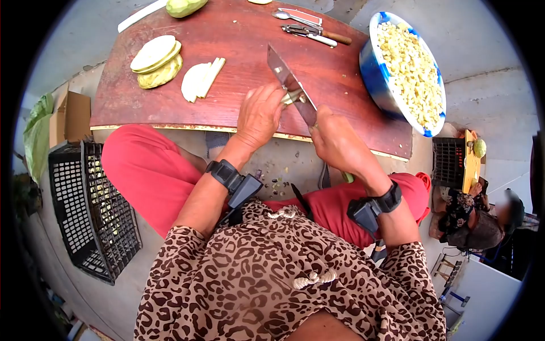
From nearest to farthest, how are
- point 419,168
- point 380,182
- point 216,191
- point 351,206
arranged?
1. point 380,182
2. point 351,206
3. point 216,191
4. point 419,168

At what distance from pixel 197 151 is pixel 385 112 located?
2.096 ft

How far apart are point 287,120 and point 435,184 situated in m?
1.261

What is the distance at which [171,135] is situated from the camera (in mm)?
545

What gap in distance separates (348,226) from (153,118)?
489 millimetres

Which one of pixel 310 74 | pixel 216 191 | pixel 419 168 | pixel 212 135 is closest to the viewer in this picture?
pixel 216 191

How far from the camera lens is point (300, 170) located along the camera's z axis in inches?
26.76

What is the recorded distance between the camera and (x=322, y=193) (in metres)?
0.424

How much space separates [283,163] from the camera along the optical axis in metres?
0.659

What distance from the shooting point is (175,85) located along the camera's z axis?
29.0 cm

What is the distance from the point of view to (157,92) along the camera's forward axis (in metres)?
0.282

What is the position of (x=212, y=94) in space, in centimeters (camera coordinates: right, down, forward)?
(-13.8, -16.8, 31.6)

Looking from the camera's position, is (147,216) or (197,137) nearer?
(147,216)

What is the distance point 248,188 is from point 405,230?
0.293 m

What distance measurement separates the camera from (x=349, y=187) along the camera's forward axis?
391 mm

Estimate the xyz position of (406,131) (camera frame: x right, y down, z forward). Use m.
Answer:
(0.429, -0.149, 0.460)

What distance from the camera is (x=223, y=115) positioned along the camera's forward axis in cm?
32.9

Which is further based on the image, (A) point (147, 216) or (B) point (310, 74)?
(B) point (310, 74)

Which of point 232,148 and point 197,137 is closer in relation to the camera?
point 232,148

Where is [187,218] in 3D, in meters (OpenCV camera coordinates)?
(-0.149, 0.070, 0.252)

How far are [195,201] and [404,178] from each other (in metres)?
0.408

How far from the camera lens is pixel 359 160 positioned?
0.221 m

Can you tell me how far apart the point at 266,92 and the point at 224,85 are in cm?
10.7
